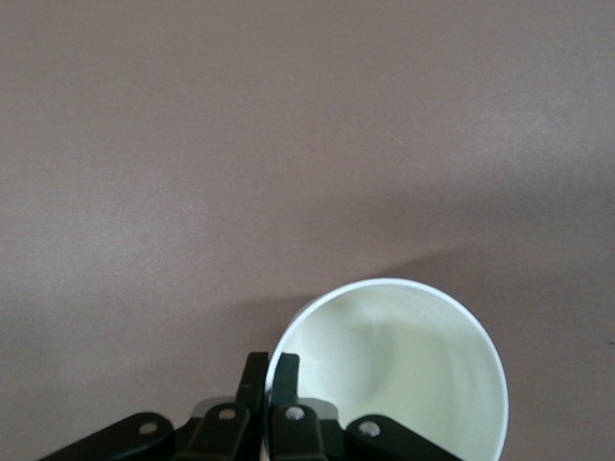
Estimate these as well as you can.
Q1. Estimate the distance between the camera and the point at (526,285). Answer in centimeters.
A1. 23.1

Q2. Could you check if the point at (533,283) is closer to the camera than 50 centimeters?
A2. Yes.

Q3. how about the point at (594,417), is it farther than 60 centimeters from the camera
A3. No.

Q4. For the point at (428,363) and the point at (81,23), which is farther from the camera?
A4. point at (81,23)

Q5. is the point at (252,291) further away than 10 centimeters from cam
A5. Yes.

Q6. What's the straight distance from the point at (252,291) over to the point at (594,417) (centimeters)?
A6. 18.5

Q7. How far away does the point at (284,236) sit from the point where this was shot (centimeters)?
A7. 23.2

